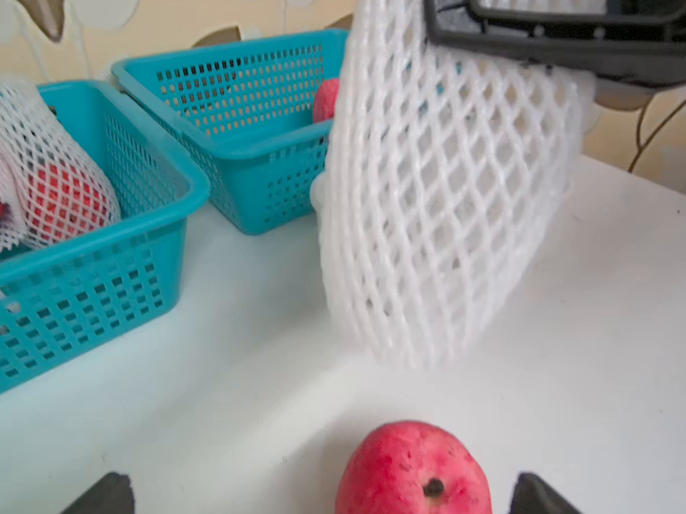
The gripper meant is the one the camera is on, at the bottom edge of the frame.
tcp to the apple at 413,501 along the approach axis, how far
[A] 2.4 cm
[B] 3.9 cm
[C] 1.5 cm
B
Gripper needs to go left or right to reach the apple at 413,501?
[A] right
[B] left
A
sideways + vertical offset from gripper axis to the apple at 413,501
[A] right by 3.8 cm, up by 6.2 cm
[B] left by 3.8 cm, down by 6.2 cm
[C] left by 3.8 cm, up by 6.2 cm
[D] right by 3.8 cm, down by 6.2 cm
D
